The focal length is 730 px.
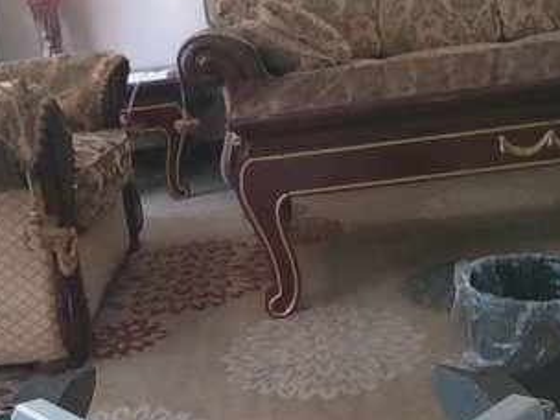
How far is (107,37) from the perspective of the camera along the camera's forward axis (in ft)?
11.841

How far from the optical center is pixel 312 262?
2.149m

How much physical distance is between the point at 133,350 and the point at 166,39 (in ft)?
7.448

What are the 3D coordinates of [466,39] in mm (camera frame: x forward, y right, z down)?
(3320, 834, -764)

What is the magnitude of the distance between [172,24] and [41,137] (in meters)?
2.349

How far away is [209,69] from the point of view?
2.778 m

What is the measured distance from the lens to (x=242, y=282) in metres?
2.049

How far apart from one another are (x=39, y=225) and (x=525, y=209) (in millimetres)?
1613

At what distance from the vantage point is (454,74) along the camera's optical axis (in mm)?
1902

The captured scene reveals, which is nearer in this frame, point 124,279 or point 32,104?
point 32,104

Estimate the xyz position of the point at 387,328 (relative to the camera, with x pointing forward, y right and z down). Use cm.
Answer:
(168.8, 24.5, 27.3)

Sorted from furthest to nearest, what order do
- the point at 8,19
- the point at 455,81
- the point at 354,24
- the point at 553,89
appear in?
the point at 8,19
the point at 354,24
the point at 455,81
the point at 553,89

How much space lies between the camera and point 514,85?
164.1 cm

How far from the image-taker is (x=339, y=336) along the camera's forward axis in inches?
65.75

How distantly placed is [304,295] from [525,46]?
1.090 meters

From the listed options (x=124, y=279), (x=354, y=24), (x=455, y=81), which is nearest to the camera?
(x=455, y=81)

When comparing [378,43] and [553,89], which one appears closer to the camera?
[553,89]

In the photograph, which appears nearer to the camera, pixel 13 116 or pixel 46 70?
pixel 13 116

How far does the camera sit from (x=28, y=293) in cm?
153.2

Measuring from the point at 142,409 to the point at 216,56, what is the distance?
64.78 inches

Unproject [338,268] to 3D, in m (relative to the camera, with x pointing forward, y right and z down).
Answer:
(2.080, 0.162, 0.165)

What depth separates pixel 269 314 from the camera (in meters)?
1.819

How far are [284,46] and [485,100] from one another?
1.335 meters
